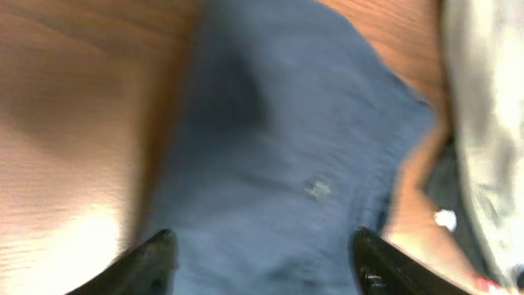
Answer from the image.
Q1. Estimate the extra distance from the camera to pixel column 430, row 254 compared with the blue cloth at pixel column 287, row 156. Round it. Reply in plain English.
A1. Along the optical axis, pixel column 430, row 254 lies beyond the blue cloth at pixel column 287, row 156 by 13cm.

Q2. Depth check: which is nearer the camera, pixel column 185, row 44 or pixel column 469, row 266? Reply in plain English.
A2. Checking pixel column 185, row 44 against pixel column 469, row 266, the one with less depth is pixel column 185, row 44.

Q3. Depth estimate for pixel column 405, row 67, please. Round it. Reply in plain English.
A3. Along the camera's viewing axis, pixel column 405, row 67 is 30cm out.

Q4. What's the 3D distance the blue cloth at pixel column 287, row 156 to pixel column 405, row 67? Round it. Reply in plain English.
A4. From the blue cloth at pixel column 287, row 156 to pixel column 405, row 67 it is 19cm.

Q5. Please verify whether the lens is less than 40cm from pixel column 181, row 239. (Y/N)
A5. Y.

Q6. Not the pixel distance, the real one: how far is pixel column 181, row 239 from pixel column 430, row 254? Round it. Reply in plain English.
A6. From pixel column 181, row 239 to pixel column 430, row 254 it is 34cm.

